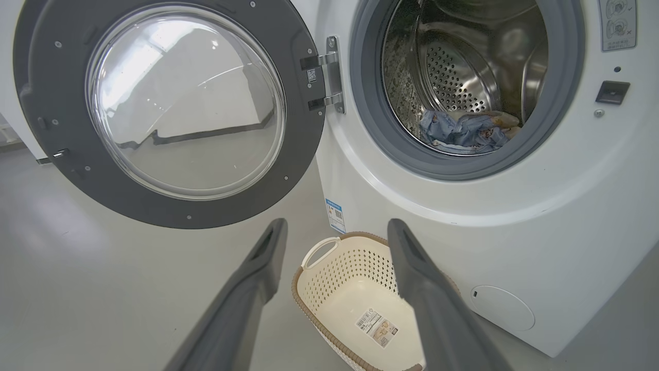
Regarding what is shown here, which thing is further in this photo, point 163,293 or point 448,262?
point 163,293

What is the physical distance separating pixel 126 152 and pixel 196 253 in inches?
20.97

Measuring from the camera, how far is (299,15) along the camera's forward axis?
1.295 ft

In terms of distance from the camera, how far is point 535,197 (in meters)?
0.316

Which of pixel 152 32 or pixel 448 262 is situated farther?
pixel 448 262

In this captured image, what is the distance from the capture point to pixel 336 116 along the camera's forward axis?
521mm

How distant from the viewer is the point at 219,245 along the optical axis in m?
0.791

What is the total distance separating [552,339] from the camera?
37.2 centimetres

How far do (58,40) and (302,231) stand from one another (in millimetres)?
640

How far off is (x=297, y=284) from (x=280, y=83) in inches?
14.33

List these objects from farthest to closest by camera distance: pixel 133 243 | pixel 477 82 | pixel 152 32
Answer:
pixel 133 243 → pixel 477 82 → pixel 152 32

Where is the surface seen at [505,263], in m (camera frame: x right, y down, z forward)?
(0.271, 0.120, 0.377)

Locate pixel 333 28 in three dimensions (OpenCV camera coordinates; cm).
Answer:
(1.0, -26.5, 42.2)

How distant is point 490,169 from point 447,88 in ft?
1.160

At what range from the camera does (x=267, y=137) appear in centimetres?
45.1

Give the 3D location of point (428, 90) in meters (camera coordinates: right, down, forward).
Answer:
(0.255, -0.239, 0.634)

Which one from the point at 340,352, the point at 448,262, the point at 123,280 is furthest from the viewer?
the point at 123,280

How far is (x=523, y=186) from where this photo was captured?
0.322 m

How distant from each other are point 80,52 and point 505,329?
772mm

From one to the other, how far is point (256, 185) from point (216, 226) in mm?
115

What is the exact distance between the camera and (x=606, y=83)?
22.3cm

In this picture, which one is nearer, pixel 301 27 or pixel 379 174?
pixel 301 27

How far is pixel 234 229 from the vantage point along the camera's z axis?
2.758 feet
